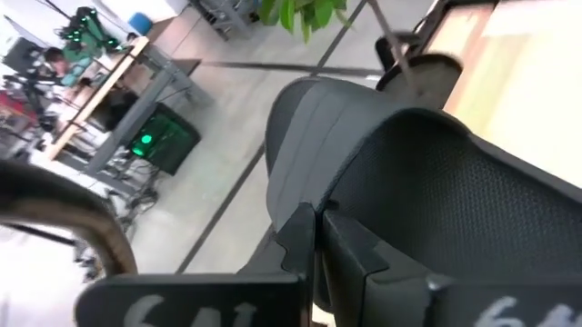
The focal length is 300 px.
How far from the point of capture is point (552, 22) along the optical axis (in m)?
0.291

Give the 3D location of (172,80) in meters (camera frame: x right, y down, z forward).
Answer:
(-1.163, -0.834, 2.834)

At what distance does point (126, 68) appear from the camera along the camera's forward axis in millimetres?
2399

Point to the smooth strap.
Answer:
[305, 127]

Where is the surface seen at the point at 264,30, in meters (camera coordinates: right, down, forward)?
(-0.318, -1.519, 3.271)

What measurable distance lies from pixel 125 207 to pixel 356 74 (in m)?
2.454

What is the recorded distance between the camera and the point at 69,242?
9.411 feet

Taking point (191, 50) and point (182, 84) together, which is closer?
point (182, 84)

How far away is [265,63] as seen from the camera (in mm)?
2822

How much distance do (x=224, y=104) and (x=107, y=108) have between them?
135.1 centimetres

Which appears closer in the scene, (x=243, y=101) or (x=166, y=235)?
(x=166, y=235)

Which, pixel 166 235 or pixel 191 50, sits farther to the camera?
pixel 191 50

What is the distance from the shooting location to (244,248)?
1746mm

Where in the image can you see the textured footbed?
[455,182]

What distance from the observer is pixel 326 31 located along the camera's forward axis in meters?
2.490

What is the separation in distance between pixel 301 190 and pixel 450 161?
2.84 inches

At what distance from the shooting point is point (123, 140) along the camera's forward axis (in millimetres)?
2459

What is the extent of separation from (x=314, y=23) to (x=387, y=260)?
0.988 ft

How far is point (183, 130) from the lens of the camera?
2.657m
